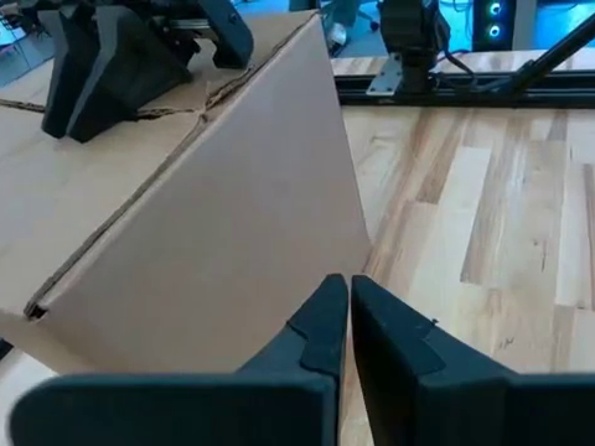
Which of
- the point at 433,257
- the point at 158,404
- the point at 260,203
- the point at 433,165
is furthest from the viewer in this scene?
the point at 433,165

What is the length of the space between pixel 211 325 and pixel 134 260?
0.215 ft

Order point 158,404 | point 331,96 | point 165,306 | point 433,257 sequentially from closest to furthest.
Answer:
point 158,404 → point 165,306 → point 331,96 → point 433,257

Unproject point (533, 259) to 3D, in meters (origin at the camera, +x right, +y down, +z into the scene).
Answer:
(0.243, 0.038, 0.401)

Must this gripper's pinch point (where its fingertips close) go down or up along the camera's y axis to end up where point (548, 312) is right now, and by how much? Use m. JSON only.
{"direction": "down", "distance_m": 0.063}

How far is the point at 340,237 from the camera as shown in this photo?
37.3cm

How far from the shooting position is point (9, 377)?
46.8cm

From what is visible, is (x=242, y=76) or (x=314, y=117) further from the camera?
(x=314, y=117)

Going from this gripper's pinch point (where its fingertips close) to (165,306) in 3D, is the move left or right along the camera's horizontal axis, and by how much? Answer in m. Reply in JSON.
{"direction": "left", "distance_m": 0.076}

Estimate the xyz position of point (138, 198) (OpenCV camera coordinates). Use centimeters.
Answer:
(-6.8, -1.0, 17.4)

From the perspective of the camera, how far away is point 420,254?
443mm

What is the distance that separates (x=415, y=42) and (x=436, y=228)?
0.29 m

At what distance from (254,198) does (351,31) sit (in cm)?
281.8

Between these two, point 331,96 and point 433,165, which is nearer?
point 331,96

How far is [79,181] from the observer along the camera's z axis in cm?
19.1

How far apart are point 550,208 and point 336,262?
0.860 ft

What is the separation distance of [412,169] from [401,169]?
0.60 inches

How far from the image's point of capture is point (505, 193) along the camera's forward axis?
0.47m

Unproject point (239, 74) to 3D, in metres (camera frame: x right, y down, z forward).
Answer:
(-0.033, -0.085, 0.232)

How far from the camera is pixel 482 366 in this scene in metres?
0.06

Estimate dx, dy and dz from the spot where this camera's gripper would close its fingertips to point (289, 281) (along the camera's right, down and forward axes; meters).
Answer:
(-0.020, 0.023, 0.186)

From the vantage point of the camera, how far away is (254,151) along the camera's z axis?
23.4 cm

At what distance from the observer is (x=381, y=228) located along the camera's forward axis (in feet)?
1.59

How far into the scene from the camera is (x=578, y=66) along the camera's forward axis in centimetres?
59.1

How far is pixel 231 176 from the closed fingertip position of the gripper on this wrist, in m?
0.13

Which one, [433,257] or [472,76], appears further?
[472,76]

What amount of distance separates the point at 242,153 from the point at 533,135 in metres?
0.47
